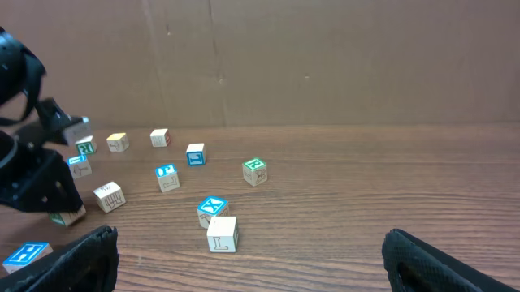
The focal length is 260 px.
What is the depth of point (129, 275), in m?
0.289
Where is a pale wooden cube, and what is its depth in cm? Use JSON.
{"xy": [223, 229], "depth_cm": 30.0}
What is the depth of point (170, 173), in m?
0.415
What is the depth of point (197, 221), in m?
0.357
